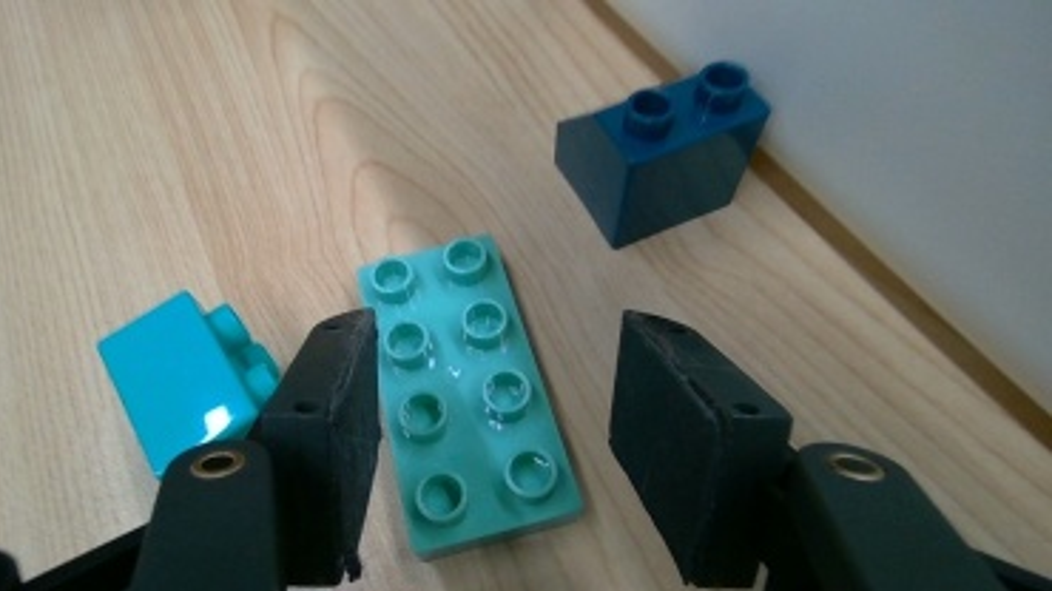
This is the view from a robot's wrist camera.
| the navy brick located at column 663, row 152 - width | 1.7 inches |
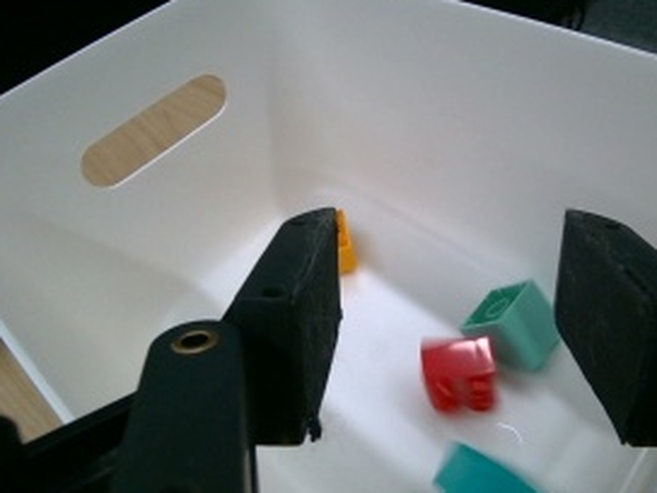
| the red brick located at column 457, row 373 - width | 1.3 inches |
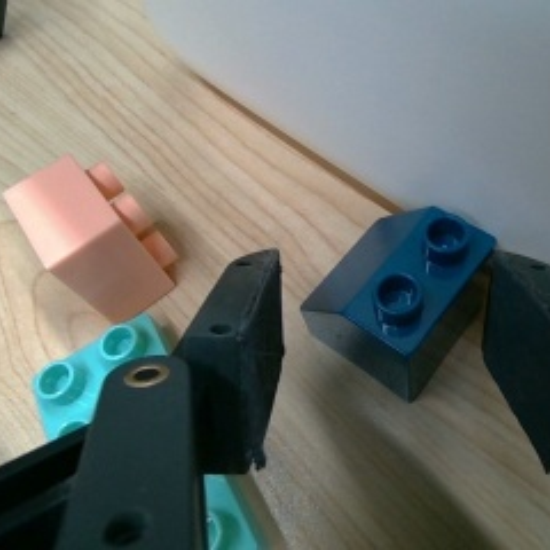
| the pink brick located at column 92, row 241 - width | 1.0 inches |
